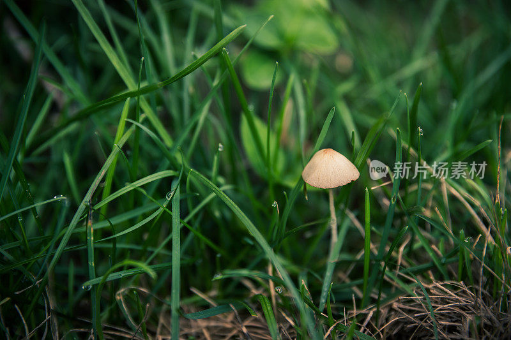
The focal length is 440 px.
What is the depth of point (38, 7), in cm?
22.4
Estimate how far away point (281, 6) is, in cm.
23.7
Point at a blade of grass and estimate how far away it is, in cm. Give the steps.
Pixel: (264, 248)
Endpoints: (195, 170), (316, 336)
Size in the image = √((316 - 195)² + (336 - 170)²) = 205 px
Physical size ≈ 6.9 cm
Distance = focal length × physical size / size in the image = 440 × 6.9 / 205 = 14.8 cm
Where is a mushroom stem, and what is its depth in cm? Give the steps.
Pixel: (333, 221)
Endpoints: (331, 189), (333, 250)
Size in the image = √((333 - 331)² + (250 - 189)²) = 61 px
Physical size ≈ 2.4 cm
Distance = focal length × physical size / size in the image = 440 × 2.4 / 61 = 17.3 cm
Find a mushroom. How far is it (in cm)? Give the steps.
Pixel: (329, 178)
Endpoints: (327, 148), (332, 249)
Size in the image = √((332 - 327)² + (249 - 148)²) = 101 px
Physical size ≈ 3.5 cm
Distance = focal length × physical size / size in the image = 440 × 3.5 / 101 = 15.2 cm
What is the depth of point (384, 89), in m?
0.230
